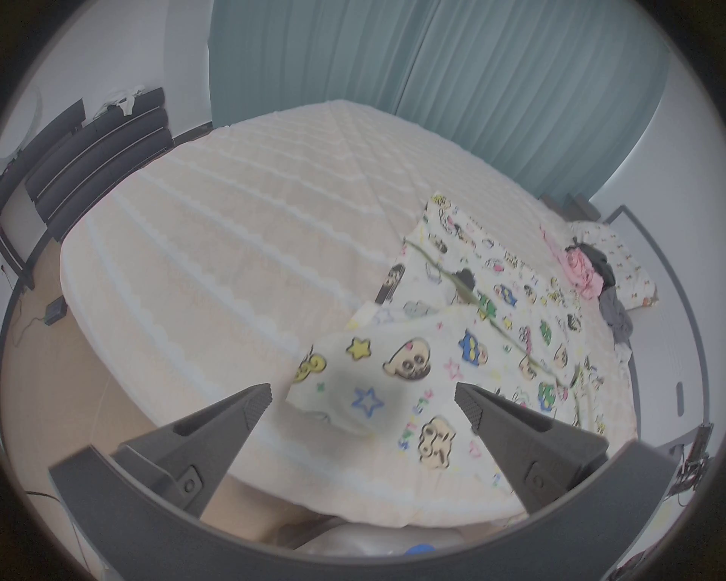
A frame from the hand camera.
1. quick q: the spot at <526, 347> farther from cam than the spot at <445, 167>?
No.
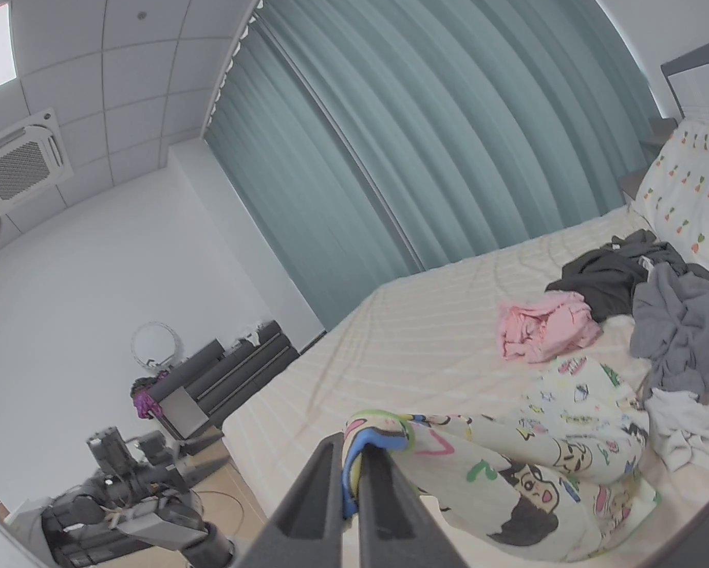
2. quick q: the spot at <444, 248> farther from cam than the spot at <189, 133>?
No.
